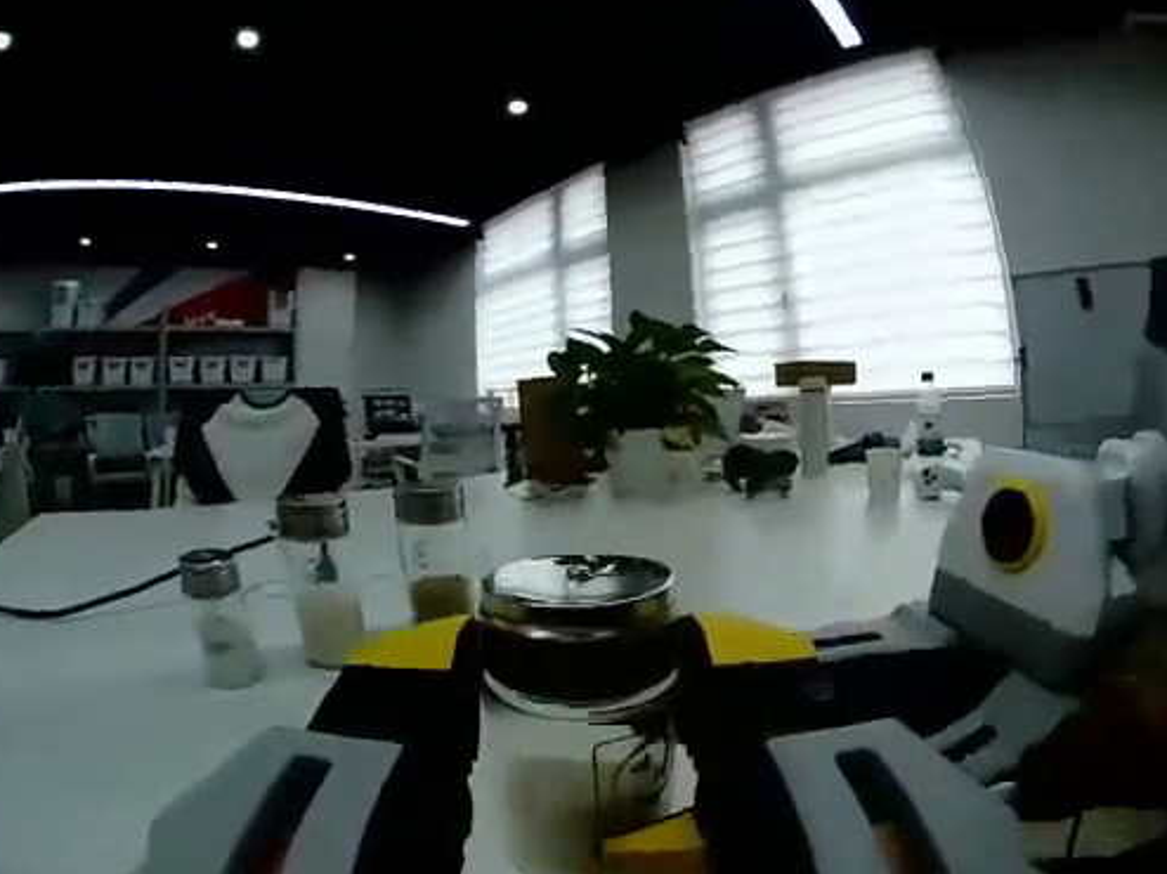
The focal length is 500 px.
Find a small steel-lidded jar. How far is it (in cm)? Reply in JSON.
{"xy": [577, 646], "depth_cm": 8.6}
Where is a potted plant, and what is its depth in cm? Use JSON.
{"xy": [646, 390], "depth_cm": 96.7}
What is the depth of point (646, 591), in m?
0.094
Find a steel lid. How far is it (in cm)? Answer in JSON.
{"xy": [572, 598], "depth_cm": 9.1}
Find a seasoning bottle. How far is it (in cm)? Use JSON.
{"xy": [431, 504], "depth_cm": 34.3}
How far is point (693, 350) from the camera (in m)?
1.003
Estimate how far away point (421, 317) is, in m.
5.306
